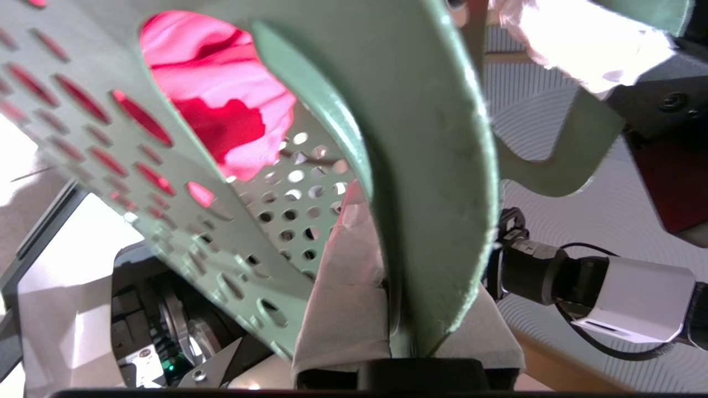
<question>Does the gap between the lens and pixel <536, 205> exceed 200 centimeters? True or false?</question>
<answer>false</answer>
